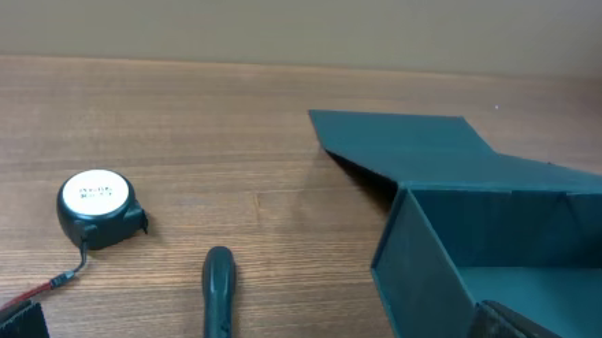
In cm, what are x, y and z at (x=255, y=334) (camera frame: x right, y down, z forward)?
(-2.9, 10.4, 27.7)

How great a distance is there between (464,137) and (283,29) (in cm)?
27.0

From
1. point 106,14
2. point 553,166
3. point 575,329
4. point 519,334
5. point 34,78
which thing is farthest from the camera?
point 106,14

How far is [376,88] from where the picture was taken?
0.610 meters

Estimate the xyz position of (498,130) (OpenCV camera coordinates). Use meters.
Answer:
(0.240, -0.047, 0.565)

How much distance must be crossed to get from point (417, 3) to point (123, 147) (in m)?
0.439

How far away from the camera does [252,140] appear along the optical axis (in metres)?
0.457

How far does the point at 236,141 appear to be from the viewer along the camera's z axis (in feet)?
1.484

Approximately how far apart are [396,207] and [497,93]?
0.435 meters

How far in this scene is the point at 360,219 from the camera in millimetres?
385

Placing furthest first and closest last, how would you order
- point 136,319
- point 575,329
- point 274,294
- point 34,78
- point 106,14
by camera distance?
point 106,14, point 34,78, point 575,329, point 274,294, point 136,319

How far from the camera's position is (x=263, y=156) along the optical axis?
437 mm

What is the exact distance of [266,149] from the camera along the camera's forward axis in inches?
17.60

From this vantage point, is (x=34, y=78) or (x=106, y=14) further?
(x=106, y=14)

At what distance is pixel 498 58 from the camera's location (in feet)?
2.302

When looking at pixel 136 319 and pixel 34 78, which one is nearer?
pixel 136 319

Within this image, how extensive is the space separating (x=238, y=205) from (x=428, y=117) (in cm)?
29.8

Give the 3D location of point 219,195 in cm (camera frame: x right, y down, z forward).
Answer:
(-7.1, 2.2, 38.0)

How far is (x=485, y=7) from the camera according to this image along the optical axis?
645mm

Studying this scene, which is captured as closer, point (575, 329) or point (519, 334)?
point (519, 334)

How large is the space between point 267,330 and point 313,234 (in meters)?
0.098

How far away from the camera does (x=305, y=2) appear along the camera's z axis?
584mm

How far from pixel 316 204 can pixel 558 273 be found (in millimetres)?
199
